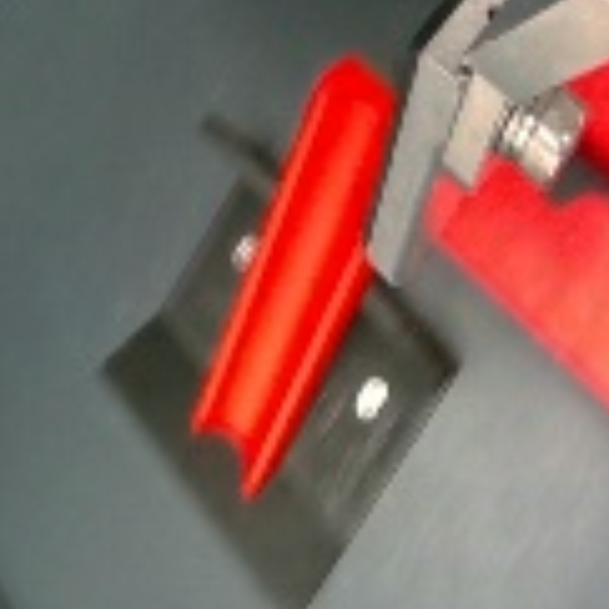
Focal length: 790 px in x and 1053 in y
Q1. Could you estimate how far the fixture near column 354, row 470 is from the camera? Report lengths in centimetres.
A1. Roughly 37 centimetres.

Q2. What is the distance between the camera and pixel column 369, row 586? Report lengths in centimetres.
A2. Roughly 37 centimetres.

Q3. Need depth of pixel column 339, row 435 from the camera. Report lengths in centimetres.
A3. Roughly 37 centimetres.

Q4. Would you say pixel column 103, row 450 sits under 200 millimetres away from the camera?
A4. No.

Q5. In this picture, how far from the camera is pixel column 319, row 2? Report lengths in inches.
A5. Roughly 15 inches.

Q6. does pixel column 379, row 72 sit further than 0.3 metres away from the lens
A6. Yes.

